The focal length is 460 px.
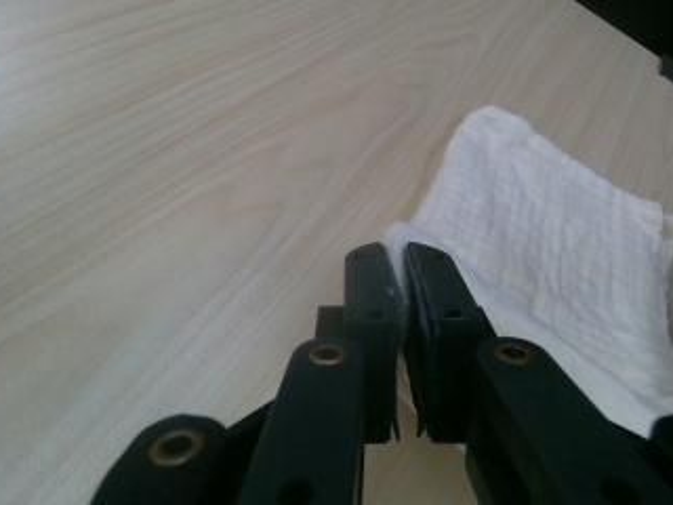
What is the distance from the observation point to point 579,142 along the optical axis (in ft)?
1.01

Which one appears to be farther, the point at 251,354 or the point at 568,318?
the point at 568,318

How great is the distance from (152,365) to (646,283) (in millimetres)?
256

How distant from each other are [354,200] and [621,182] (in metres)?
0.20

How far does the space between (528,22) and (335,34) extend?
0.675ft

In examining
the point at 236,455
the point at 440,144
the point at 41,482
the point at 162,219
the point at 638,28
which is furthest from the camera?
the point at 638,28

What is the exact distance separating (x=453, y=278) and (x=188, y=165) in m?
0.15

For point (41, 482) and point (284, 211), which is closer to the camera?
point (41, 482)

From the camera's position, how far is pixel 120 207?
0.18 metres

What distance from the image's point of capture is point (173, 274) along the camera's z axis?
17.1 cm

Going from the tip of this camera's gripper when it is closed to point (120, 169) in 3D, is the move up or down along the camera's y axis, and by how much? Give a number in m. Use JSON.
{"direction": "up", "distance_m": 0.041}

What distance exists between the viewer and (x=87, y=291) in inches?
6.26

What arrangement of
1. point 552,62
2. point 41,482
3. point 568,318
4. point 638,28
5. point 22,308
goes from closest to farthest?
point 41,482 → point 22,308 → point 568,318 → point 552,62 → point 638,28

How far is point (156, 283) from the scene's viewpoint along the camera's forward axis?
0.551ft

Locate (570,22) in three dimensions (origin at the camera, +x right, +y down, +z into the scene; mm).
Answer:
(220, -216, 418)

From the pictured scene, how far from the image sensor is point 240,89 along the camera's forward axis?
235 millimetres

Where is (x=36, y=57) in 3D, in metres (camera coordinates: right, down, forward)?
(-0.134, -0.087, 0.207)

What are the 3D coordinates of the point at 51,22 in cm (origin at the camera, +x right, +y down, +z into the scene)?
(-13.6, -11.0, 22.0)

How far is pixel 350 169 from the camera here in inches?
8.97

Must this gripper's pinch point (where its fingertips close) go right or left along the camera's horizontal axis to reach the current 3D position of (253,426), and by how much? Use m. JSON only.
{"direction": "left", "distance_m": 0.026}

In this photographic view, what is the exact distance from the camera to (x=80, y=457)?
0.439 feet

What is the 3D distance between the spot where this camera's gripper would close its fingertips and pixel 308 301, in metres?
0.07

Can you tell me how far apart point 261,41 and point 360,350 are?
237 millimetres

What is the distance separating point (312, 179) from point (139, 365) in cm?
11.0

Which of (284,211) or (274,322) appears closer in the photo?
(274,322)

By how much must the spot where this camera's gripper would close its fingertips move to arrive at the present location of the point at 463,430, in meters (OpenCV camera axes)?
(0.008, 0.023, -0.036)

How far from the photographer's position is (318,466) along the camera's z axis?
51 mm
